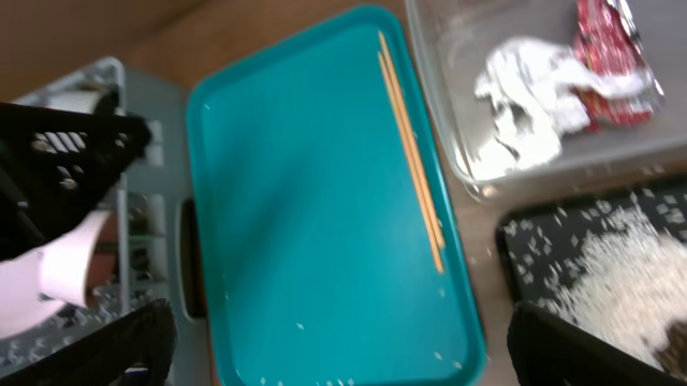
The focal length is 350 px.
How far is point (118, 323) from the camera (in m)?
0.076
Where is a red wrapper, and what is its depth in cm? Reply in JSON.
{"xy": [612, 48], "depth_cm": 27.8}
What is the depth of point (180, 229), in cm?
43.5
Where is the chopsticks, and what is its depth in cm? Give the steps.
Location: (411, 148)
Edge pixels: (378, 31), (444, 269)
Apparent size = √((444 - 378)² + (269 - 31)²) = 247 px
Physical size ≈ 26.6 cm
Depth = focal length × physical size / apparent size = 350 × 26.6 / 247 = 37.7 cm
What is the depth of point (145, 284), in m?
0.386
